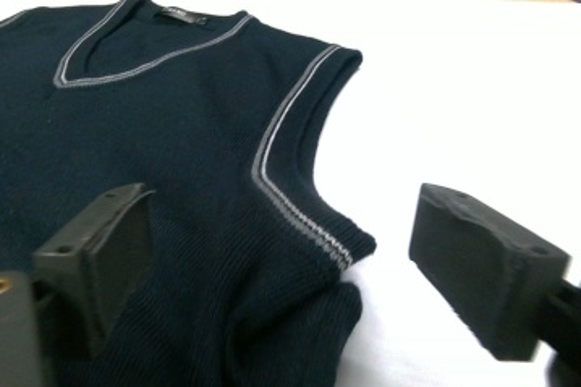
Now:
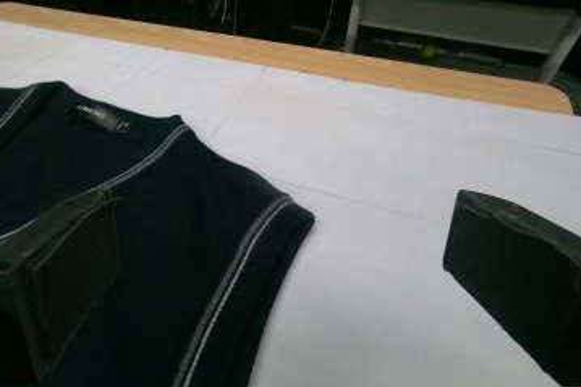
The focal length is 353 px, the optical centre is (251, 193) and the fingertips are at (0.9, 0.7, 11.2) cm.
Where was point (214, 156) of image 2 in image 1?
[277, 31]
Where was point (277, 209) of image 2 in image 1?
[329, 52]
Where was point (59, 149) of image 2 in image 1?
[152, 34]
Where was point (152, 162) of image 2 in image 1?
[229, 36]
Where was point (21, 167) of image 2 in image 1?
[125, 43]
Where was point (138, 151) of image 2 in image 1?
[215, 33]
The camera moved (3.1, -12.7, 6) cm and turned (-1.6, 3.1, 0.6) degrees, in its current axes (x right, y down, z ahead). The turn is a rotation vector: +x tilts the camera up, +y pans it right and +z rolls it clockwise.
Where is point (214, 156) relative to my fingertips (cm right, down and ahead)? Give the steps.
Match in image 1: (277, 31)
Lens distortion: small
Corrected for the turn = (277, 31) rotated by (1.6, -3.1, -0.6) degrees = (256, 19)
Parallax in y = 19 - 156 = -137 px
Pixels from centre = 19 - 193 = -174 px
Depth = (focal length * move down - pixels from centre * move ahead) / parallax = (353 * (-12.7) - (-174) * 6) / (-137) = (-4483.1 - (-1044)) / (-137) = -3439.1 / (-137) = 25.1 cm
Right of the camera = (x - centre x) * depth / focal length = (214 - 251) * 25.1 / 353 = -2.6 cm
Down from the camera = (y - centre y) * depth / focal length = (156 - 193) * 25.1 / 353 = -2.6 cm
Offset = (right, down, depth) - fingertips = (-2.6, -2.6, 25.1) - (0.9, 0.7, 11.2) = (-3.5, -3.3, 13.9) cm
Would the fingertips close on that exact spot? no
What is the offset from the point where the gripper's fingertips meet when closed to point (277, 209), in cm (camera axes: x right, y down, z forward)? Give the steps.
Match in image 1: (329, 52)
Lens distortion: small
Corrected for the turn = (329, 52) rotated by (1.6, -3.1, -0.6) degrees = (308, 41)
Parallax in y = 41 - 209 = -168 px
Pixels from centre = 41 - 193 = -152 px
Depth = (focal length * move down - pixels from centre * move ahead) / parallax = (353 * (-12.7) - (-152) * 6) / (-168) = (-4483.1 - (-912)) / (-168) = -3571.1 / (-168) = 21.3 cm
Right of the camera = (x - centre x) * depth / focal length = (277 - 251) * 21.3 / 353 = 1.6 cm
Down from the camera = (y - centre y) * depth / focal length = (209 - 193) * 21.3 / 353 = 1.0 cm
Offset = (right, down, depth) - fingertips = (1.6, 1.0, 21.3) - (0.9, 0.7, 11.2) = (0.7, 0.3, 10.1) cm
Would the fingertips close on that exact spot? no
